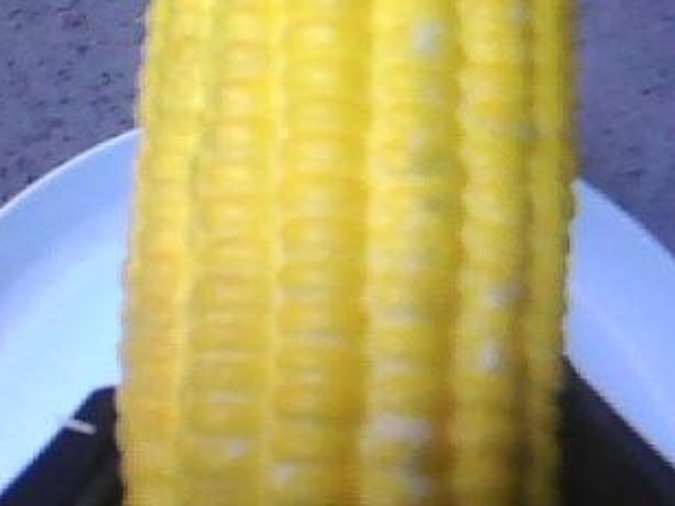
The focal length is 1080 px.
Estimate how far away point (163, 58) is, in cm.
9.8
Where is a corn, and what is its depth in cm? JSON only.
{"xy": [348, 267], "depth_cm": 8.5}
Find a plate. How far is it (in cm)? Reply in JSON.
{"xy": [5, 339], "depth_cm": 23.3}
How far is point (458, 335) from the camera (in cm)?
8.7
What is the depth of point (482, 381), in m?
0.09
